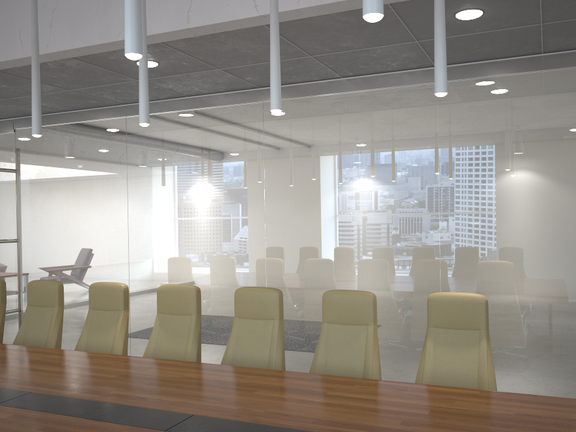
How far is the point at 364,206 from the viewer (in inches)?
245

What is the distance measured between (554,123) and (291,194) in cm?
281

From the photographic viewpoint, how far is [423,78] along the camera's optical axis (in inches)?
234

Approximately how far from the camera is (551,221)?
5469mm

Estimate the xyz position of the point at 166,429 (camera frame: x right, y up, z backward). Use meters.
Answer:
(-0.63, -1.10, -2.97)

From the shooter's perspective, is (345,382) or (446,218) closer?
(345,382)

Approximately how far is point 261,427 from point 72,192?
5.89 m

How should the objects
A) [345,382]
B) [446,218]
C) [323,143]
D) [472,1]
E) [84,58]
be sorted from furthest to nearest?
1. [323,143]
2. [446,218]
3. [84,58]
4. [472,1]
5. [345,382]

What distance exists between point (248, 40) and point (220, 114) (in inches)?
82.7

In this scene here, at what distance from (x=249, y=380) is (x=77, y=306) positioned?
4849mm

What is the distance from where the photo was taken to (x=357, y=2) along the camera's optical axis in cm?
409

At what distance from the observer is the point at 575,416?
9.90 ft

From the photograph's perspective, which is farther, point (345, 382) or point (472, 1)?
point (472, 1)

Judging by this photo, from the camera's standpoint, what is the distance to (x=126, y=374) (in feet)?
13.4

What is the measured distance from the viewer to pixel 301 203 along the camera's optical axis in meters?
6.54

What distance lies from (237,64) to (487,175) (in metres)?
2.70

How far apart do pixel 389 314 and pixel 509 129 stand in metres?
2.24

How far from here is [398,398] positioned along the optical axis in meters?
3.39

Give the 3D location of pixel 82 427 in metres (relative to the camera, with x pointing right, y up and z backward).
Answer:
(-1.08, -1.11, -3.03)

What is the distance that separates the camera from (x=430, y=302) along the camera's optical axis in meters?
4.26

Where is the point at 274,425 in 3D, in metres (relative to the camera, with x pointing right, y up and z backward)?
(-0.07, -1.09, -2.98)

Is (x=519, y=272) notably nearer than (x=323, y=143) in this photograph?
Yes

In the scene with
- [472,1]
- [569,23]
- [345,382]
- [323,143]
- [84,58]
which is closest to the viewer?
[345,382]
